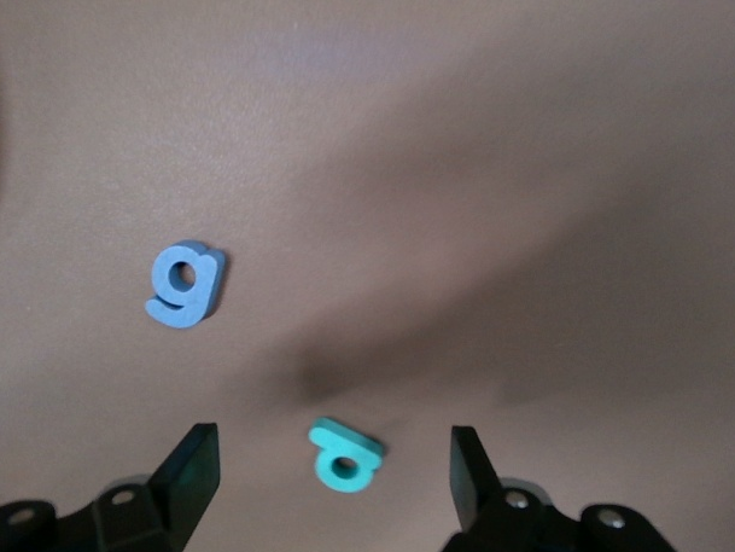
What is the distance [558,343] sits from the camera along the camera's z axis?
182 millimetres

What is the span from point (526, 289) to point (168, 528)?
13.9 cm

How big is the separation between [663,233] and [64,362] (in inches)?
9.59

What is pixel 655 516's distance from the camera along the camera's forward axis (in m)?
0.200

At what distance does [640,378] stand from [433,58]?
14.6 centimetres

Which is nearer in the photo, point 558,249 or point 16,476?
point 558,249

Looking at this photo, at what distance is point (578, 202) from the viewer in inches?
6.61

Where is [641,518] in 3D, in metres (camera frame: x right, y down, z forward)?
(0.059, 0.053, 0.100)

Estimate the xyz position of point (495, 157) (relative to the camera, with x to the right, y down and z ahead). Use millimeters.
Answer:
(45, -42, 165)

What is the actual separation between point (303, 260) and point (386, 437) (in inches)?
3.27

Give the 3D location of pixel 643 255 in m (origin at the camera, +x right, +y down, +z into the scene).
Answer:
(0.102, -0.008, 0.171)

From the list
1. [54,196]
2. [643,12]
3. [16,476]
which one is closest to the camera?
[643,12]

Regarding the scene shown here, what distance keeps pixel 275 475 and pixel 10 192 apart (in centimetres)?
15.7

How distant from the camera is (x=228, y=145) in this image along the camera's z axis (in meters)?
0.170

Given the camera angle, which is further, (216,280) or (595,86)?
(216,280)

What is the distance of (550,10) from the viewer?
0.498ft

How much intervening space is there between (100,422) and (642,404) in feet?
0.749

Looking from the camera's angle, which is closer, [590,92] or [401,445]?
[590,92]

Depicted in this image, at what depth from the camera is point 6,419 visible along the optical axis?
8.08 inches

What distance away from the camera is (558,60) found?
0.156 meters

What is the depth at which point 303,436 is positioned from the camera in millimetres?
200

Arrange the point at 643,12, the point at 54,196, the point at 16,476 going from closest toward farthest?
the point at 643,12 < the point at 54,196 < the point at 16,476

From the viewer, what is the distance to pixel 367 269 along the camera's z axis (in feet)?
0.588
